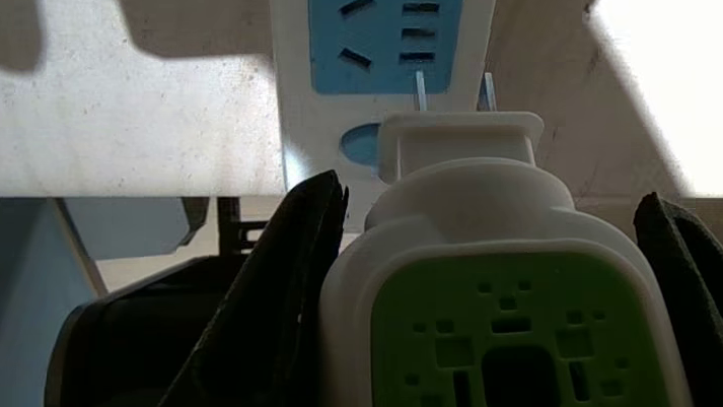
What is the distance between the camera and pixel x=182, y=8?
17.3cm
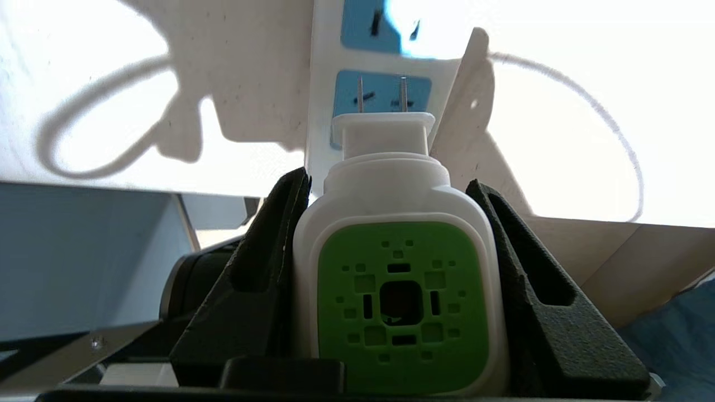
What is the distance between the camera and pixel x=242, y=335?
6.6cm
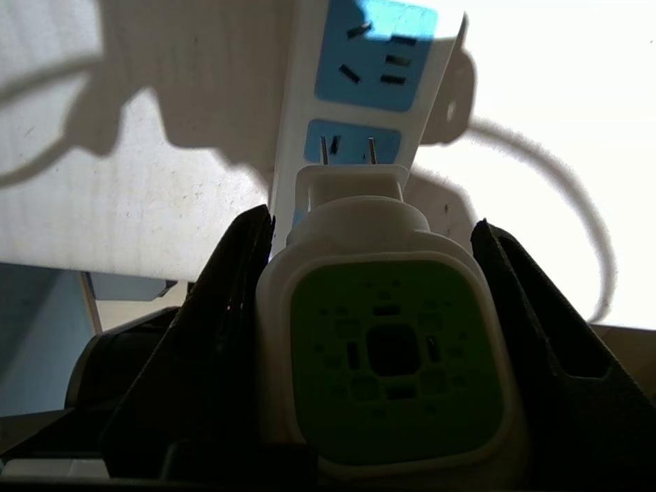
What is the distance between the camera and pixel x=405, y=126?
18.3cm
